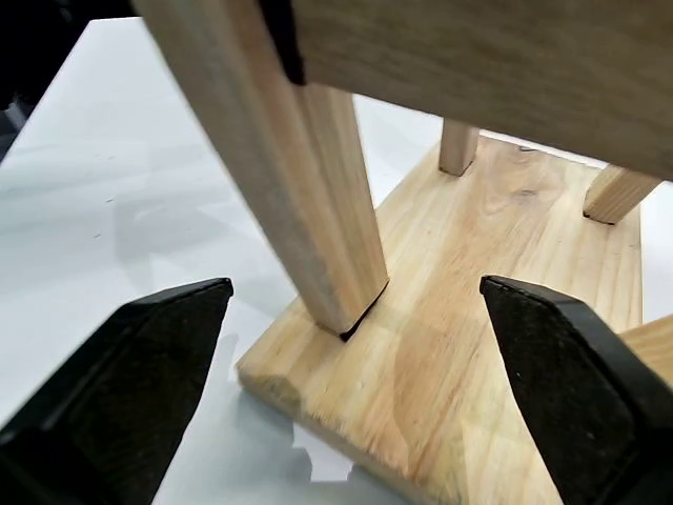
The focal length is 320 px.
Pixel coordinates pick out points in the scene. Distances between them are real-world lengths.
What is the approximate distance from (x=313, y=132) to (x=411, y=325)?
97mm

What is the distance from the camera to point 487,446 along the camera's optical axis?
0.375 feet

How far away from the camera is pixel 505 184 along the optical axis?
0.21 m

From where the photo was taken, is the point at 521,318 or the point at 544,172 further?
the point at 544,172

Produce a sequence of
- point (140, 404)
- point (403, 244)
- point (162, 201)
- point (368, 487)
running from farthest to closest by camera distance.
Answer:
point (162, 201) → point (403, 244) → point (368, 487) → point (140, 404)

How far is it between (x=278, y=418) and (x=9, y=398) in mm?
133

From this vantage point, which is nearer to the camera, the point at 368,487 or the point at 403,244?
the point at 368,487

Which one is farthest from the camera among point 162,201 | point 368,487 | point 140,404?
point 162,201

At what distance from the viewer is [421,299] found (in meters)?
0.15

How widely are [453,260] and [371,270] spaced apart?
63 mm

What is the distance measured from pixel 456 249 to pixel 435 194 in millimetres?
50

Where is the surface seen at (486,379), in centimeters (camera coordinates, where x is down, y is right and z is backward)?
(4.5, 5.8, -13.0)

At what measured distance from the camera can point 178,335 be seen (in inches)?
2.87

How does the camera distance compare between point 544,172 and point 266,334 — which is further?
point 544,172

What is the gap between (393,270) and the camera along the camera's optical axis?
0.550 ft

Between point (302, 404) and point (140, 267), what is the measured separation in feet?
0.49

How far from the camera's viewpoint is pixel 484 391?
0.413ft

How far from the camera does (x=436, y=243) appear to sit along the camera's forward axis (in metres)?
0.18

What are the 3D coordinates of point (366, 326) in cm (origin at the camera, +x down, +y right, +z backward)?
(2.7, 1.1, -14.4)

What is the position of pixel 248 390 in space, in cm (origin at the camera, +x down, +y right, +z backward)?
(5.5, -4.2, -14.3)

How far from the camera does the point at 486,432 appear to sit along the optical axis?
117 mm

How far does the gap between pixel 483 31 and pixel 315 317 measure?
0.11m

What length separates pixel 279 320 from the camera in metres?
0.15
